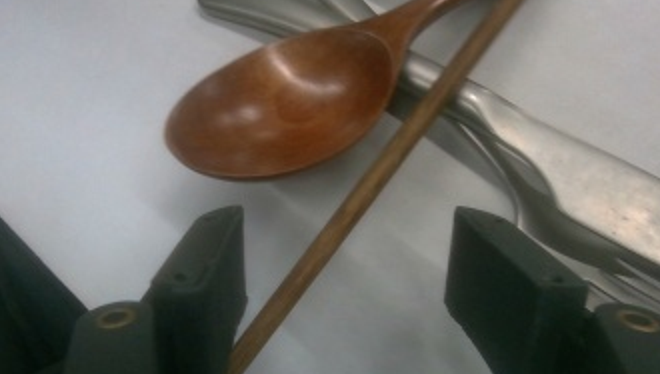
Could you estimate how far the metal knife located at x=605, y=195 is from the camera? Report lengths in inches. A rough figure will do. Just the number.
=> 4
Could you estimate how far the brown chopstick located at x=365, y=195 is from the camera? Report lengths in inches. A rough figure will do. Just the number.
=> 5
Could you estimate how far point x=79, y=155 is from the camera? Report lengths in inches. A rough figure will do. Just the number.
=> 5
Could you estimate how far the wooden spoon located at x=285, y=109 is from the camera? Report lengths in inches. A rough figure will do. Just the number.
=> 4
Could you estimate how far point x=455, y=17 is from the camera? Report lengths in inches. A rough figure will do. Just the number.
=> 6
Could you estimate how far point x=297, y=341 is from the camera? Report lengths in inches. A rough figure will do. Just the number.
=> 4
